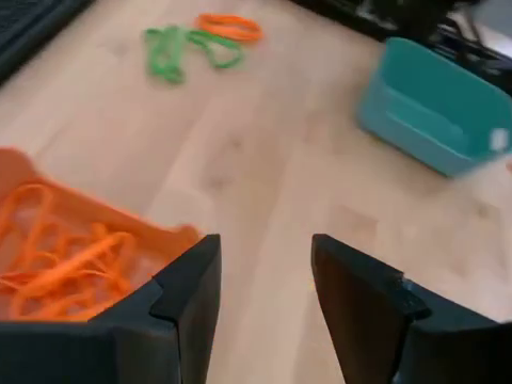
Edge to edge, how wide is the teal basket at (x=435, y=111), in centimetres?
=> around 15.2 centimetres
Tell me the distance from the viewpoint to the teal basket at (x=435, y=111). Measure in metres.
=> around 0.411 metres
